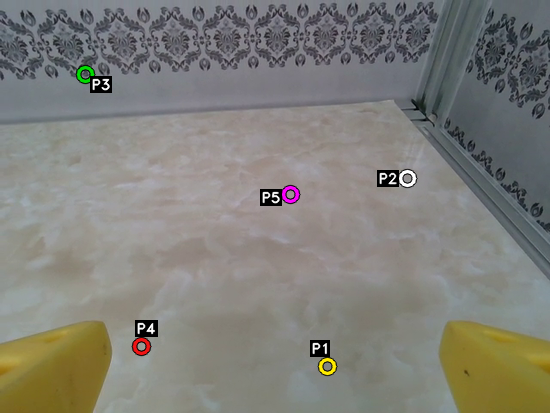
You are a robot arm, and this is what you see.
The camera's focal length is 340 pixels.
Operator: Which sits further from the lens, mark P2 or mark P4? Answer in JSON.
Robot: {"result": "mark P2"}
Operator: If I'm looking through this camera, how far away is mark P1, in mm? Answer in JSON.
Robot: {"result_mm": 201}
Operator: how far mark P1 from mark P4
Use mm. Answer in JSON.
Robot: {"result_mm": 114}
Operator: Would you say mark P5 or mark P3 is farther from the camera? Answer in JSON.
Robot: {"result": "mark P3"}
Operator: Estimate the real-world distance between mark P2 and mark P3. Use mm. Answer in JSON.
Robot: {"result_mm": 402}
